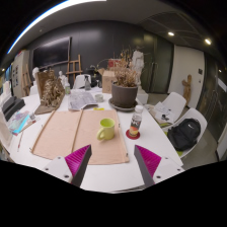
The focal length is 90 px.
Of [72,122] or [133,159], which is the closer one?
[133,159]

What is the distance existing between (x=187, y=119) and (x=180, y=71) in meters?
3.35

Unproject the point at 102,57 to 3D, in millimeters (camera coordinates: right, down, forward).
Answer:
(-332, -1651, 2234)

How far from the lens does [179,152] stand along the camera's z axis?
26.03 inches

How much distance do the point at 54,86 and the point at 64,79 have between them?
163.3 cm

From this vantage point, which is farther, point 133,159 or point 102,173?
point 133,159

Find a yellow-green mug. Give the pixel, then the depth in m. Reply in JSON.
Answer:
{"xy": [107, 130], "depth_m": 0.430}

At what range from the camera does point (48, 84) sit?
27.39 inches

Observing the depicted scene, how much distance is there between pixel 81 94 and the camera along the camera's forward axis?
3.167 ft

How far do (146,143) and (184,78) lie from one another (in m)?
3.87

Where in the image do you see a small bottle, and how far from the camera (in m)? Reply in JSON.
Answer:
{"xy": [134, 125], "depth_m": 0.457}

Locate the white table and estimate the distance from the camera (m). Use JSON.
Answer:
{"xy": [152, 137], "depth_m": 0.507}

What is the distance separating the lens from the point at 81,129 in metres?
0.53

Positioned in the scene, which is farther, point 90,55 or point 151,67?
point 151,67

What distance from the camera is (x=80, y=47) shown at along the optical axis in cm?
189.7

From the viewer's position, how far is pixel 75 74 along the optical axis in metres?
2.32

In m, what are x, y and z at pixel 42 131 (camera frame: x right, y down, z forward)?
(-0.497, 0.126, 0.445)

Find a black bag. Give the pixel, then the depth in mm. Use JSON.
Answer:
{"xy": [183, 134], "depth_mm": 694}

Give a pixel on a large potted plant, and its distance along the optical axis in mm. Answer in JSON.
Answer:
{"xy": [125, 91], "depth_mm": 654}

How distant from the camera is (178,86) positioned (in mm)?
3001

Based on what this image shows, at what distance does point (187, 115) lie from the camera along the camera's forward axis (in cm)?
84.9

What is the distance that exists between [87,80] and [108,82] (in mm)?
308
